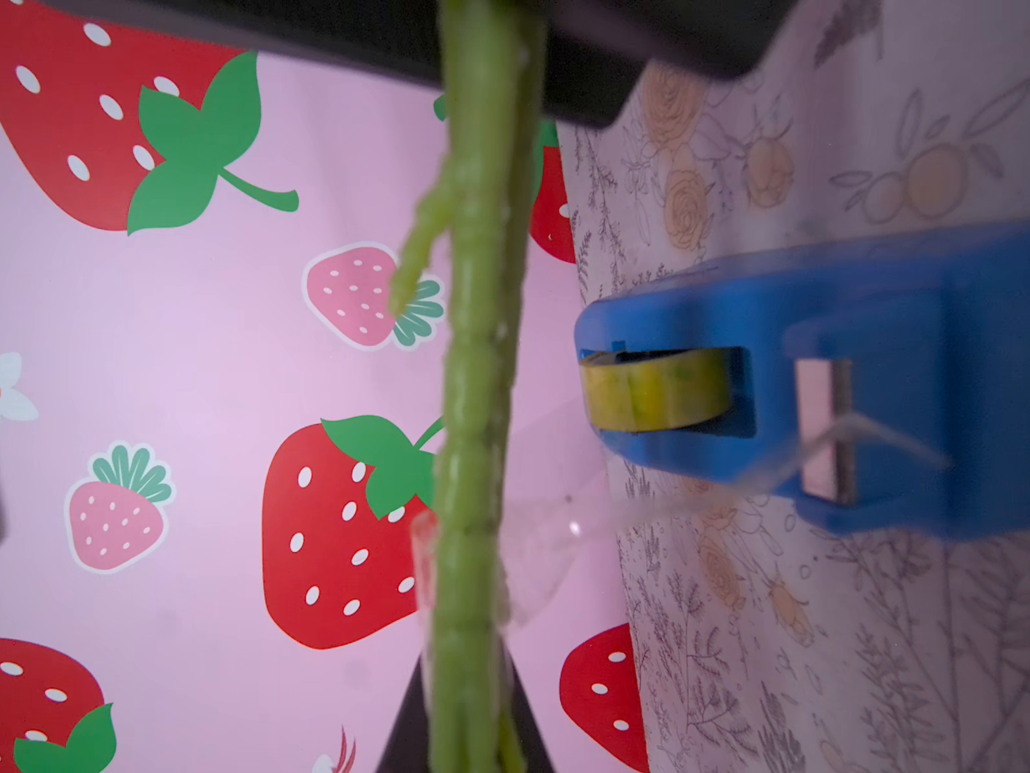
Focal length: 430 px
- A helper must lay a rope straight from the camera to one object. Which requires the longest rope, the leaf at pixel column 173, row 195 or the yellowish tape roll? Format: JSON
- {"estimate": "the leaf"}
- If the camera pans right, does the leaf leave the frame later or earlier than whatever is at the centre right now? Format: JSON
- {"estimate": "earlier"}
- A helper must lay a rope straight from the camera to one object. Which requires the longest rope, the leaf or the yellowish tape roll? Format: JSON
- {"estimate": "the leaf"}
- Sweeping the yellowish tape roll closer to the leaf: fingers go on which side of the yellowish tape roll, left or right, in the camera view? Format: JSON
- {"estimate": "right"}
